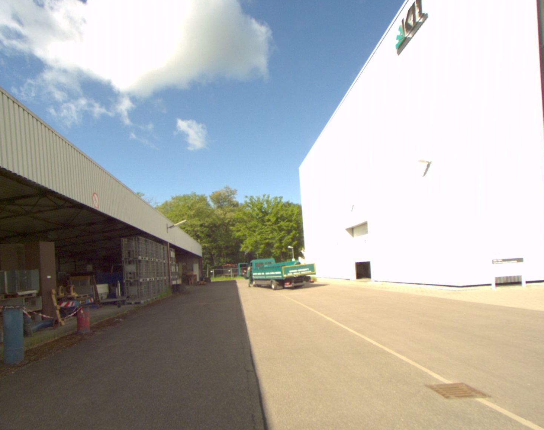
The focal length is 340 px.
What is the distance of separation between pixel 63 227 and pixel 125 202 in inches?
363

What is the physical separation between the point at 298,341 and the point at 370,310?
5259 mm

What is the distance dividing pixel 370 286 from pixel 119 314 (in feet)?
49.9

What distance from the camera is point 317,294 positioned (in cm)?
2032

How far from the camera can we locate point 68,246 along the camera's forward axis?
27.1 meters

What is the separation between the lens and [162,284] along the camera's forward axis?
22.1 m

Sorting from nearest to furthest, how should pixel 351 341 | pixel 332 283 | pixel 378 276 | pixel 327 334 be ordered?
1. pixel 351 341
2. pixel 327 334
3. pixel 378 276
4. pixel 332 283

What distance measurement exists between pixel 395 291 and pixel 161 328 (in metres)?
12.6

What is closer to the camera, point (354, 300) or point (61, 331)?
point (61, 331)

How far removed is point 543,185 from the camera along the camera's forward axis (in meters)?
16.4

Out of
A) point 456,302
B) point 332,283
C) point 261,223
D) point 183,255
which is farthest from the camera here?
point 261,223

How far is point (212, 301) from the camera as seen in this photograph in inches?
708

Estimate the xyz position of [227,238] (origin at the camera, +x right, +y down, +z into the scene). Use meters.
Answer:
(-9.61, 4.81, 70.00)

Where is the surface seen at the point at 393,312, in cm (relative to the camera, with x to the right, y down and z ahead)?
(389, 322, 1136)

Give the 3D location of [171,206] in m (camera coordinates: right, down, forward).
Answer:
(-20.43, -1.80, 67.06)

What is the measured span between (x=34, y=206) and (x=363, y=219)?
20.9m

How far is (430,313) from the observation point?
10870mm

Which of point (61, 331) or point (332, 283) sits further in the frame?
point (332, 283)

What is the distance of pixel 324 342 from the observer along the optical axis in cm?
753

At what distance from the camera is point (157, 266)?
765 inches

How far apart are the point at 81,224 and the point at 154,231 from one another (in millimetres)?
5275

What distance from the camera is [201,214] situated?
66745mm
